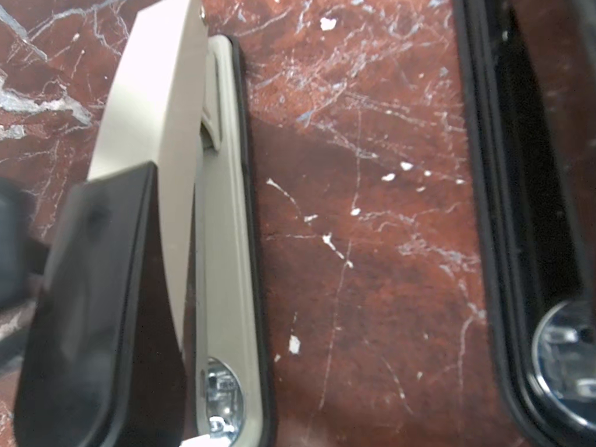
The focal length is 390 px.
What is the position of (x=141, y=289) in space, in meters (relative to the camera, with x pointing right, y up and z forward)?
(-0.031, -0.012, 0.073)

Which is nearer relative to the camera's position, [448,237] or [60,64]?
[448,237]

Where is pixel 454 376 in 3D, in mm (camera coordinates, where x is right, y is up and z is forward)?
(41, -40, 115)

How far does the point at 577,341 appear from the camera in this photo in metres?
0.10

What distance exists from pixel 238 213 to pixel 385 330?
56 millimetres

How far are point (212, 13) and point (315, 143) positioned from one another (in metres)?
0.08

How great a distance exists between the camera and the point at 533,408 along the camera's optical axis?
0.10 meters

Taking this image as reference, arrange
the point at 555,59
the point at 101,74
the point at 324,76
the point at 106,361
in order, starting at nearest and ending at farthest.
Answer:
the point at 106,361 < the point at 555,59 < the point at 324,76 < the point at 101,74

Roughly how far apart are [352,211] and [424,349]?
45mm

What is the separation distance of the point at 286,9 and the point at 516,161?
10.5cm

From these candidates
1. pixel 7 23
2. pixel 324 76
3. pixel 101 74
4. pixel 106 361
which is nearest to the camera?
pixel 106 361

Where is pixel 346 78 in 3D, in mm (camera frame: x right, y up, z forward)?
(16, 48, 153)

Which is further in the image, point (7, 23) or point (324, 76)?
point (7, 23)

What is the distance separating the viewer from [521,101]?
125mm

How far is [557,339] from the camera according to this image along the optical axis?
4.09 inches

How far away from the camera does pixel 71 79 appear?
19.4 cm

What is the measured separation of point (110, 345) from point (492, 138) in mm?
114

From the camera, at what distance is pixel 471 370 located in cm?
11.4

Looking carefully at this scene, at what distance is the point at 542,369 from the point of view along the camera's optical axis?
0.10 meters

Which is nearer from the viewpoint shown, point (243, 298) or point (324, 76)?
point (243, 298)

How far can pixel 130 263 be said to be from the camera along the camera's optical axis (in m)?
0.07

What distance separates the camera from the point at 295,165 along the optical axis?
147mm
